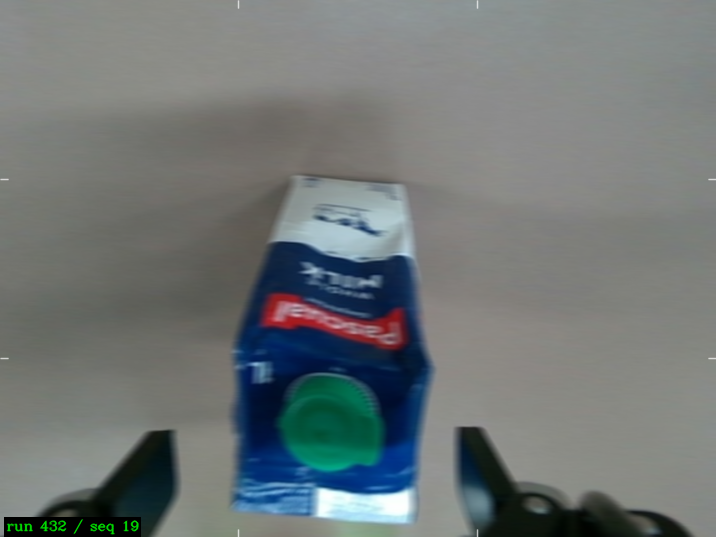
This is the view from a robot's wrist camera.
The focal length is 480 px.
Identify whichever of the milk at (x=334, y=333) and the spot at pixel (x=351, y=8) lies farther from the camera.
spot at pixel (x=351, y=8)
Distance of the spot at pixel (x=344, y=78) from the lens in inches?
11.9
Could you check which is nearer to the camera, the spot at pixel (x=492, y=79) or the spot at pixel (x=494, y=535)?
spot at pixel (x=494, y=535)
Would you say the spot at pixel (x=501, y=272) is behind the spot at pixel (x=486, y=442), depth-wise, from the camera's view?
yes
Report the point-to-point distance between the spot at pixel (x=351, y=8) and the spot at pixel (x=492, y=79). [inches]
3.9
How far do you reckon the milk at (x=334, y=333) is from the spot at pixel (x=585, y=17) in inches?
10.0
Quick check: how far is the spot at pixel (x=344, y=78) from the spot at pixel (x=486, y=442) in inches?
9.5
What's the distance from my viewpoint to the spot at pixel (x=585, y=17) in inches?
11.4
